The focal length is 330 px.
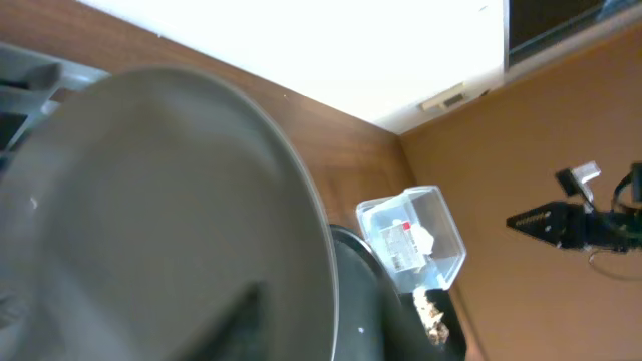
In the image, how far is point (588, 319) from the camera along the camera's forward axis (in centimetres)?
89.9

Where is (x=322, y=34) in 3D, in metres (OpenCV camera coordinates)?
(0.001, -0.213, 0.472)

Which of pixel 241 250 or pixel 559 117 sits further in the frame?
pixel 559 117

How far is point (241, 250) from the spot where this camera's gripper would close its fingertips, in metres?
0.049

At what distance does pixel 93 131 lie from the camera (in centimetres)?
15.4

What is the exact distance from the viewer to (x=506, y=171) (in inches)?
39.57

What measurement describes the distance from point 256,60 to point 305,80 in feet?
0.397

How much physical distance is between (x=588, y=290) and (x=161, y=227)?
1146mm

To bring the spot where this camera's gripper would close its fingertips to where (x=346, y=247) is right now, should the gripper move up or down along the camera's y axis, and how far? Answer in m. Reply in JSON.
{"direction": "down", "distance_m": 0.072}

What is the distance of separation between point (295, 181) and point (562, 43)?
1022mm

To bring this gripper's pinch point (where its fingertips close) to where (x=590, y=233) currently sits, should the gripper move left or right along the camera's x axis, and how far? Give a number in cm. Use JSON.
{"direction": "right", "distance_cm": 39.3}

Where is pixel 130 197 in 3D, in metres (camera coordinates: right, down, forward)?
(-0.092, 0.008, 0.155)

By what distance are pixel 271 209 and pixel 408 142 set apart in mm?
1099

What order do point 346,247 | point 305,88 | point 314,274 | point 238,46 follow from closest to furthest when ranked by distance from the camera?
point 314,274, point 238,46, point 346,247, point 305,88

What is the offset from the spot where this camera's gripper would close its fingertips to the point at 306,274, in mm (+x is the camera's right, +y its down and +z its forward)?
(-5, -1, 21)

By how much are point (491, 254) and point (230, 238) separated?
108.1 centimetres

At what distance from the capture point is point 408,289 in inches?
22.65

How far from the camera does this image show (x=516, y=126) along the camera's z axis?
98.8cm

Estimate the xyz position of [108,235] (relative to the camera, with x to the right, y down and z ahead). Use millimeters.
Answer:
(-104, 26, 158)

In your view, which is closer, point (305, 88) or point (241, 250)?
point (241, 250)

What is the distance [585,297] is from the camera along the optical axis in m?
0.902

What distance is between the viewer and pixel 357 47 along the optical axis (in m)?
0.534

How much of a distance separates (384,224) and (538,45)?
626mm

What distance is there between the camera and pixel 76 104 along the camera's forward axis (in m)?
0.147

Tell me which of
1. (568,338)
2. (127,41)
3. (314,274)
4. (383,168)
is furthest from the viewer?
(568,338)

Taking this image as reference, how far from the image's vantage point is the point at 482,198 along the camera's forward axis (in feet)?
3.417

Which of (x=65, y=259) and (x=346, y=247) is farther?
(x=346, y=247)
